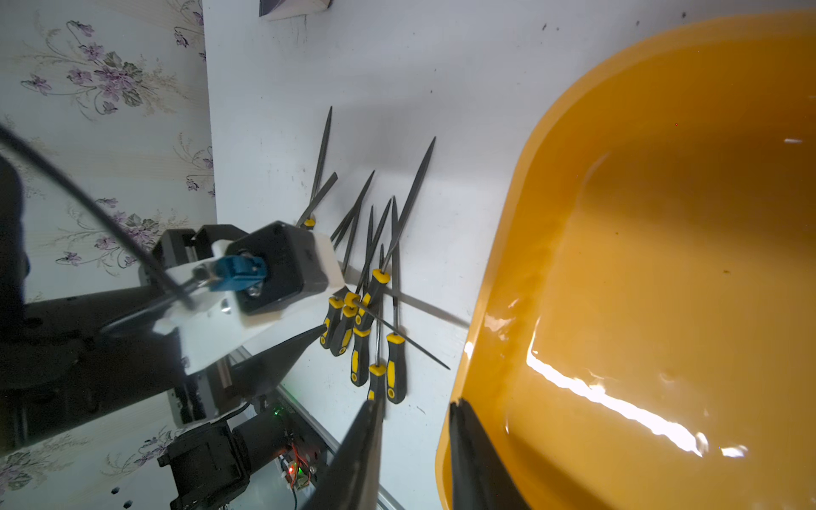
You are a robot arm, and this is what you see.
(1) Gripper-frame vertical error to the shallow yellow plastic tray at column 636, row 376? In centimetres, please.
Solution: Down: 3.7 cm
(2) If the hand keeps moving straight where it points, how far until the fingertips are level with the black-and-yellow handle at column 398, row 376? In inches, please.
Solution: Roughly 4.9 in
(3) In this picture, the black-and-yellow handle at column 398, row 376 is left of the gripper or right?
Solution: Left
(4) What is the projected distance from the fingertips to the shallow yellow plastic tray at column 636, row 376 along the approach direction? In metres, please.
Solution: Roughly 0.050 m
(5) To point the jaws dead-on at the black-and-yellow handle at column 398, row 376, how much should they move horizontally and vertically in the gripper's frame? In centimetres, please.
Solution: Left: 1.2 cm / down: 12.2 cm
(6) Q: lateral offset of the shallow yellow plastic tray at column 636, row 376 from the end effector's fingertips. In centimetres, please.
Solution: Right: 12.2 cm
